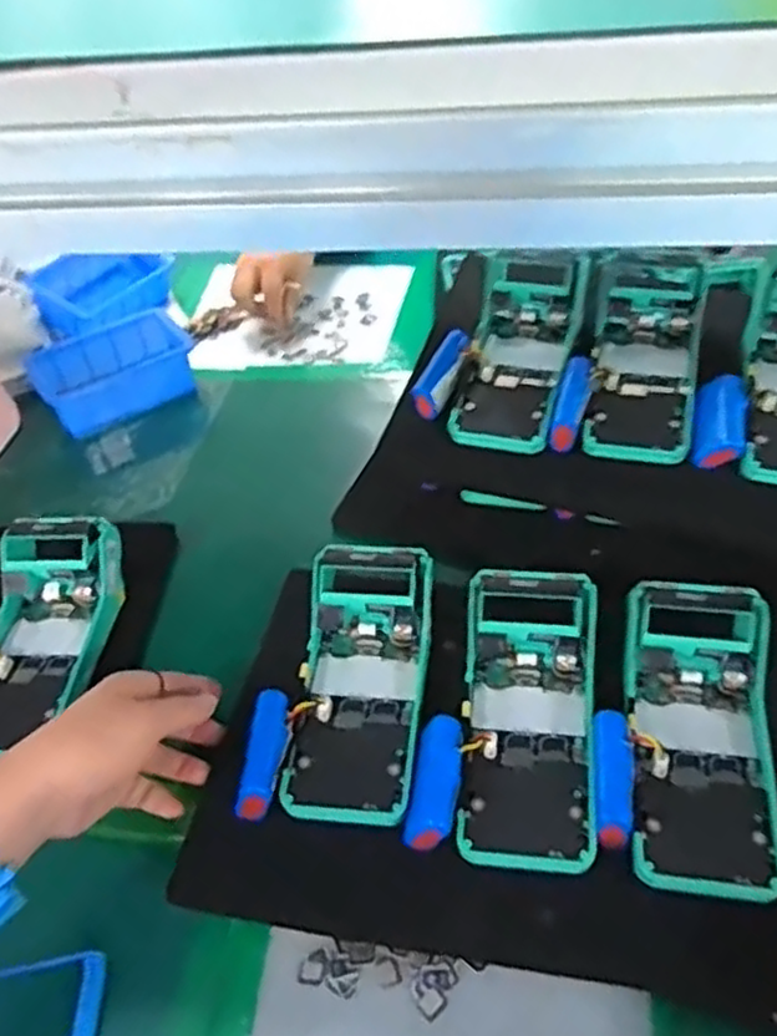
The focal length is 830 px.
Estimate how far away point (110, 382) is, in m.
0.792
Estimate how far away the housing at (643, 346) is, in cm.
63.5
